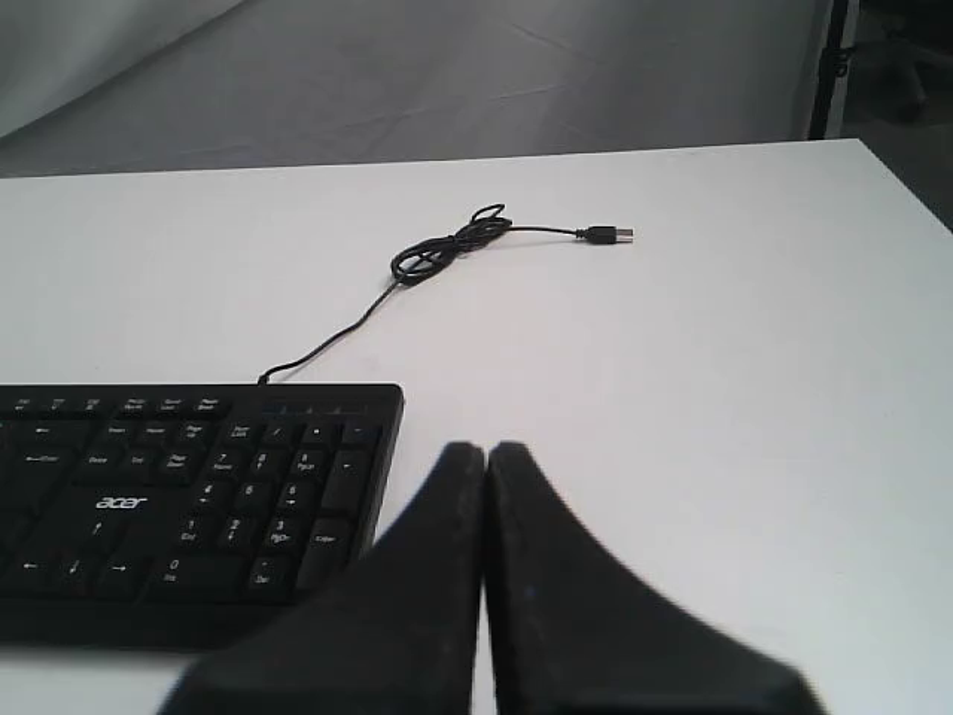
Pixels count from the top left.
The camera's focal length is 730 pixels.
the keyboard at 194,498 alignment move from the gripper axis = left: 119 millimeters, down: 104 millimeters
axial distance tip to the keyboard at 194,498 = 170 millimeters
